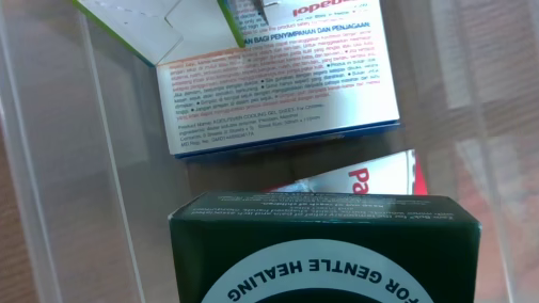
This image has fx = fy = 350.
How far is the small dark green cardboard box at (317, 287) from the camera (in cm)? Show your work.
Physical size ≈ 6.0 cm
Opposite edges: (178, 287), (473, 287)
Size in pixels = 473 − 178 = 295 px
Depth = focal length × physical size / size in pixels = 350 × 6.0 / 295 = 7.1 cm
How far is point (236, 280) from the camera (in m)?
0.070
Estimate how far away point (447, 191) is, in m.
0.184
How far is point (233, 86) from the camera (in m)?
0.144
